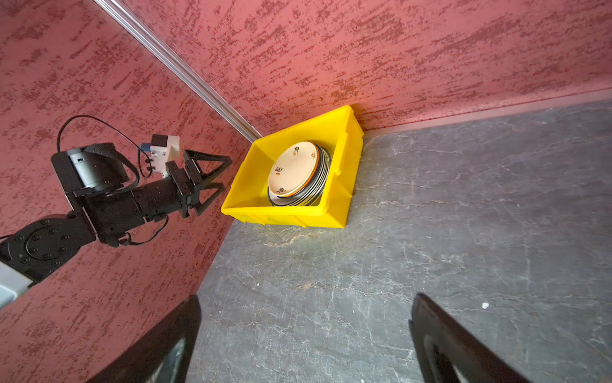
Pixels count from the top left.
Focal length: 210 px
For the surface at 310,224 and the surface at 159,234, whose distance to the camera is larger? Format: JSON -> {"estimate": "surface at 159,234"}
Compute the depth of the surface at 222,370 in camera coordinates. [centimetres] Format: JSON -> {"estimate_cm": 44.3}
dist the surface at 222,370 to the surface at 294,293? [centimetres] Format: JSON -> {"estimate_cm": 21.4}
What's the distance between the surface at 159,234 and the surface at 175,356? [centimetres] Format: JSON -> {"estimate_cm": 66.2}
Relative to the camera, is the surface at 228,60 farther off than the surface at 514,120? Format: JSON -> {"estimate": true}
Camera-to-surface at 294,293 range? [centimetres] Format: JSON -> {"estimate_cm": 43.1}
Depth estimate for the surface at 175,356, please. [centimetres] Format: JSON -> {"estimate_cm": 8.3}
